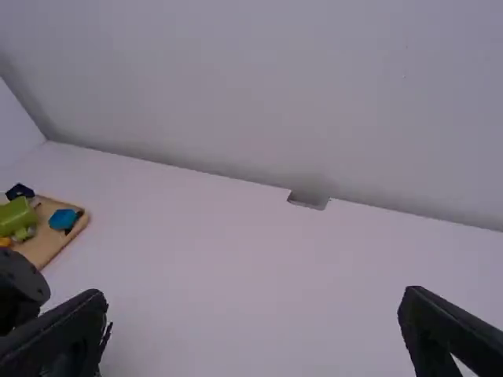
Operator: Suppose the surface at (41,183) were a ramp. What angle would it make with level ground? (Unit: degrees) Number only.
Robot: 0
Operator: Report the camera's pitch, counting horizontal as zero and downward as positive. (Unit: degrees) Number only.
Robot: 41
